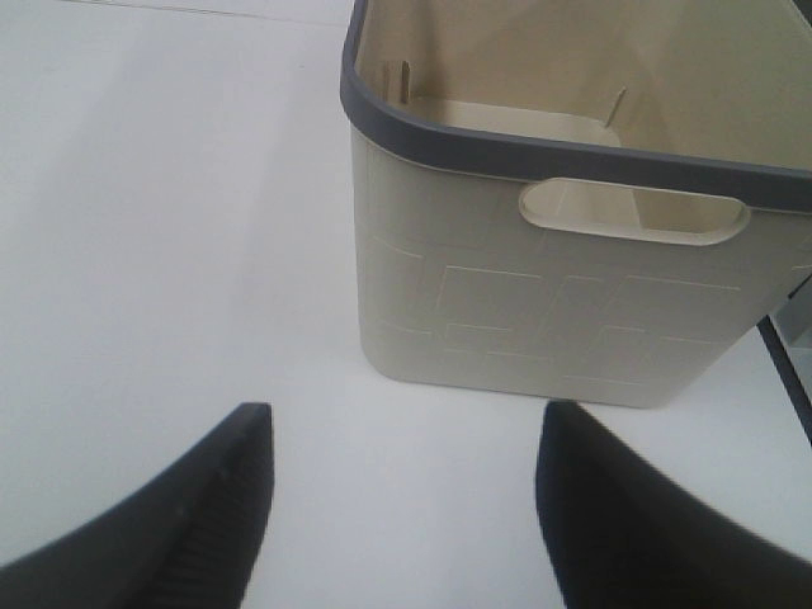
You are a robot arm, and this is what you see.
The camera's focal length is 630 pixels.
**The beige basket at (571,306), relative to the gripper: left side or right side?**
Right, I think.

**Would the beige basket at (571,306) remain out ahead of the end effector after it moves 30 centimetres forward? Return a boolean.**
False

